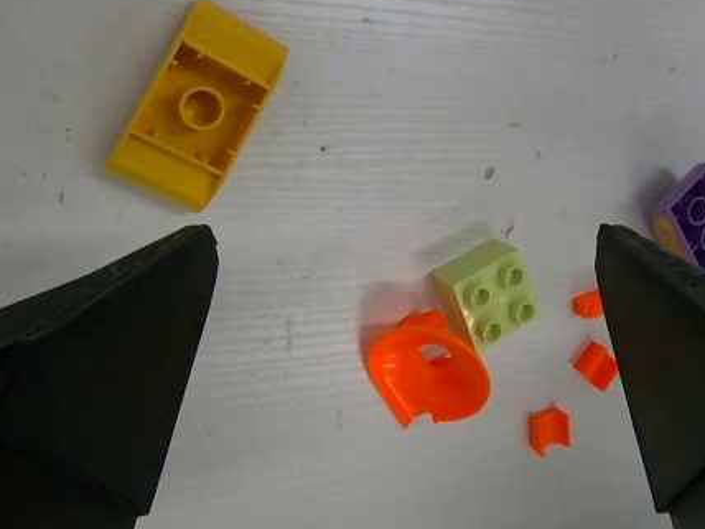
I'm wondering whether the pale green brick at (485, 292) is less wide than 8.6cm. Yes.
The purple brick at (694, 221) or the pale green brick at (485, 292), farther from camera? purple brick
